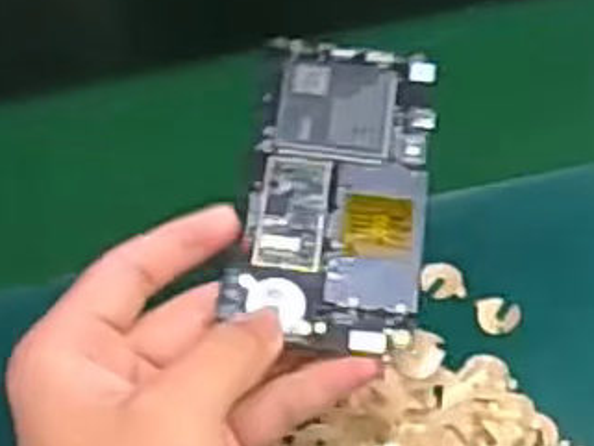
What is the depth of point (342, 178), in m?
0.411
